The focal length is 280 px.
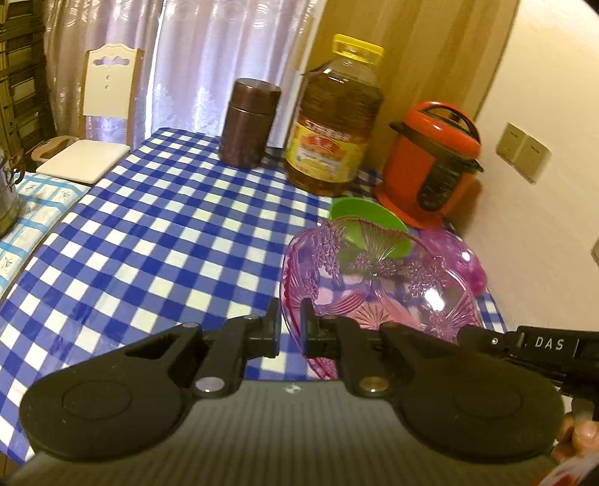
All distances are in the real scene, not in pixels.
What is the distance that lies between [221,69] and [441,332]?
1.577 m

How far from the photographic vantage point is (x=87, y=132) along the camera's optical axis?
1.309 metres

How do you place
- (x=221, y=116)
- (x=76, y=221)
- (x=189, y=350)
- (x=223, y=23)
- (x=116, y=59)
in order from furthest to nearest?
(x=221, y=116) → (x=223, y=23) → (x=116, y=59) → (x=76, y=221) → (x=189, y=350)

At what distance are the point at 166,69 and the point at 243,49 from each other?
1.496 ft

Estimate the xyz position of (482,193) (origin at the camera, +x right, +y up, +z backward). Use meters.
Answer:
(0.494, 0.112, -0.599)

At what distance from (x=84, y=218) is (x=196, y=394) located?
0.457 meters

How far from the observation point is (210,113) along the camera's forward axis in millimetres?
1454

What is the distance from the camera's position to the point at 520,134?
457 millimetres

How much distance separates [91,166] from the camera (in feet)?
3.278

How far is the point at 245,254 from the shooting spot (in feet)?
1.401

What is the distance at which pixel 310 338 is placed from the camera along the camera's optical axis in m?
0.097

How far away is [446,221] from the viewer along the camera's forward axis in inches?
27.34

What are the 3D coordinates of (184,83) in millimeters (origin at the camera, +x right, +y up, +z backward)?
(-612, 871, -1333)

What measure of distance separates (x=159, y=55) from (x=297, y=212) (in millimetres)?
1396

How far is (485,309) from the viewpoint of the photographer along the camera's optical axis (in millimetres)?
459

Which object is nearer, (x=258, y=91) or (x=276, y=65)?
(x=258, y=91)

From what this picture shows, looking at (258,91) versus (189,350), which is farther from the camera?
(258,91)

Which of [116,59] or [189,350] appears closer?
[189,350]

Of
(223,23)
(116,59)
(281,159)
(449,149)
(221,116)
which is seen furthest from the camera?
(221,116)

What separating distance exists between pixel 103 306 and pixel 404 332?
340 mm

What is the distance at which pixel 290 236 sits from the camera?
483mm

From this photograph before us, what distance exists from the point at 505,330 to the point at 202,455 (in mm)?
611

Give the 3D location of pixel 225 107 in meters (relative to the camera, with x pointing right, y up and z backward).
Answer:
(-0.383, 0.735, -1.440)
